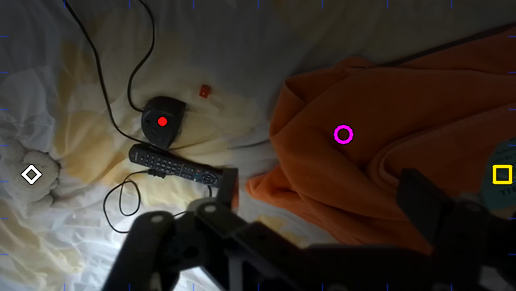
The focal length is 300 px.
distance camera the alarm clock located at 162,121 About 526 millimetres.
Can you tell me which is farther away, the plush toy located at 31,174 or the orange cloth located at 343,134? The plush toy.
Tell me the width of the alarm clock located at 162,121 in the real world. About 71 millimetres.
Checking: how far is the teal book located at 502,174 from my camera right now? About 505 millimetres.
